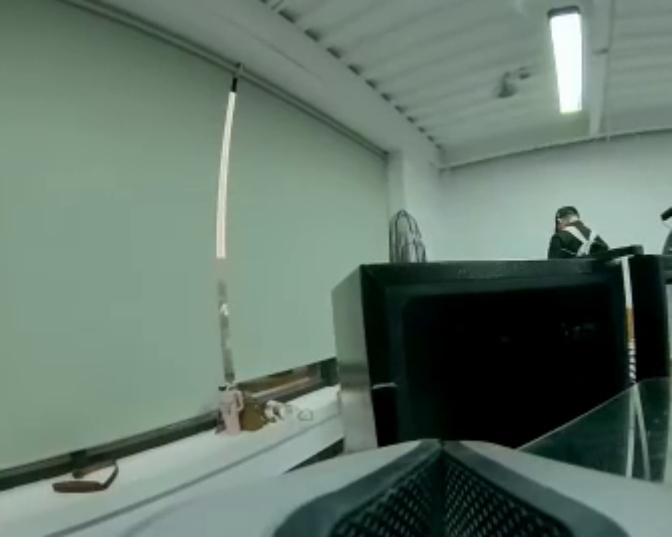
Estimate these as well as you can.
Which sits closer to the camera, point <610, 309> or point <558, 175>, in this frame?
(a) point <610, 309> (b) point <558, 175>
a
Say the depth of point <325, 389>.
(a) 2.13 meters (b) 3.68 meters
a
which one is more distant point <640, 213> or point <175, 121>
(a) point <175, 121> (b) point <640, 213>
b
How far is point <251, 77> away from point <325, 389>?
(a) 3.24 meters (b) 2.23 meters
b
